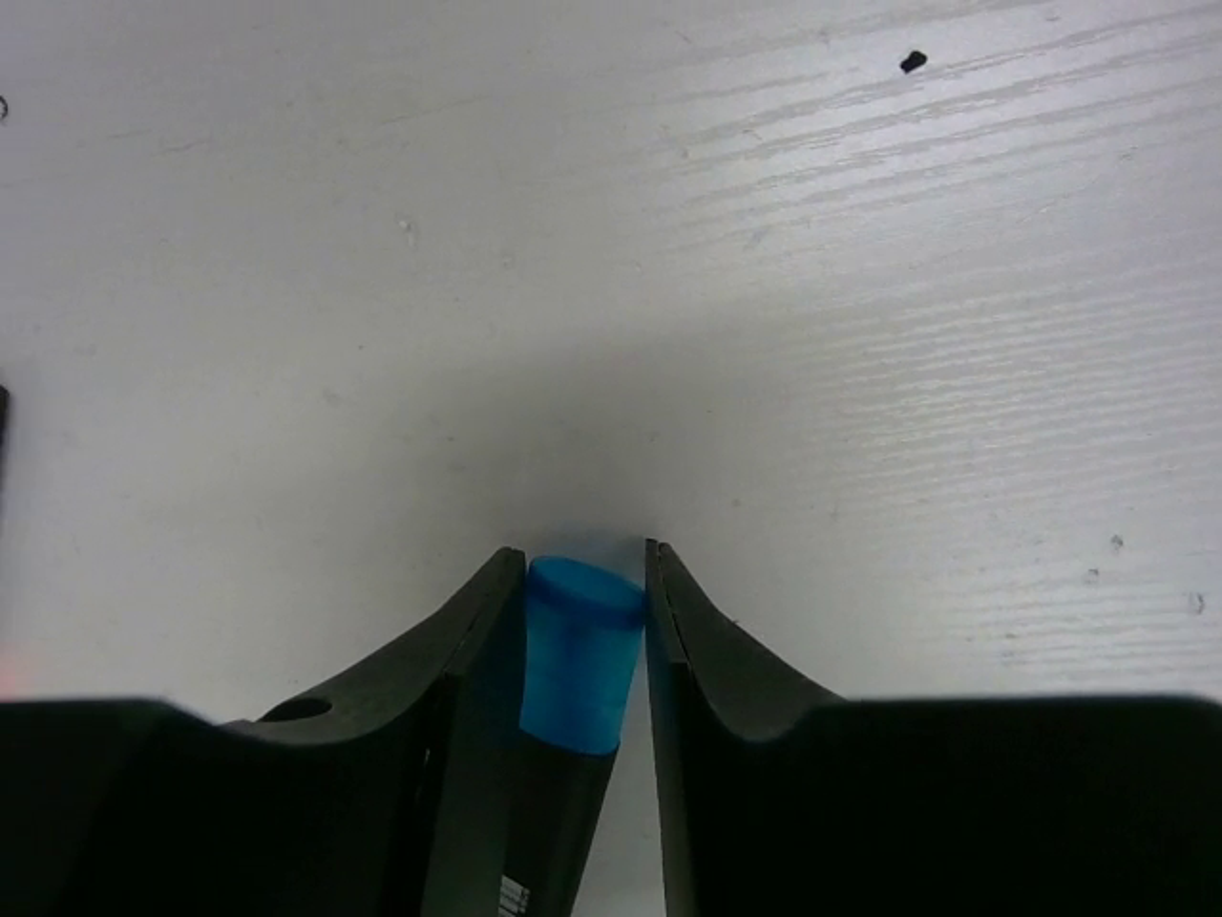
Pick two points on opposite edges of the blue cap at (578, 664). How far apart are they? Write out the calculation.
True size: about 3.6 cm
Endpoints: (571, 750), (588, 565)
Apparent size = sqrt((588 - 571)^2 + (750 - 565)^2) = 186 px
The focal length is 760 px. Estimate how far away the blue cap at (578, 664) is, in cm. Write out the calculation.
Distance = focal length * true size / apparent size = 760 * 3.6 / 186 = 14.7 cm
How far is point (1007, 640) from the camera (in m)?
0.15
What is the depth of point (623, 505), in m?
0.15
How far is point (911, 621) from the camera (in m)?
0.15
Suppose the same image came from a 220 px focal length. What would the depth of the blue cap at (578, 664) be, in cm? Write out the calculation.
Distance = focal length * true size / apparent size = 220 * 3.6 / 186 = 4.3 cm
